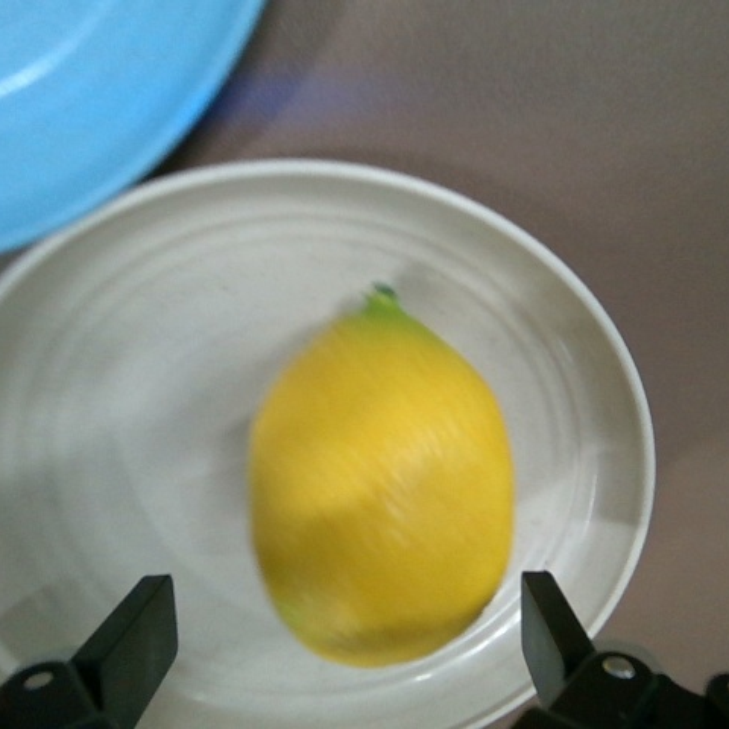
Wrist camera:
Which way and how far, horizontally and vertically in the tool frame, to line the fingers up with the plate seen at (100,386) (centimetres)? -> Move 7.7 cm to the left and 5.2 cm up.
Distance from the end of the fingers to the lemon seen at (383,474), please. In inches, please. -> Looks like 1.7 in.
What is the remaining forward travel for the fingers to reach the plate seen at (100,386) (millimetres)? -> Estimated 21 mm.
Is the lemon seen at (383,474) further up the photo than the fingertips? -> Yes.
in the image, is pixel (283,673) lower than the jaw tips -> Yes.
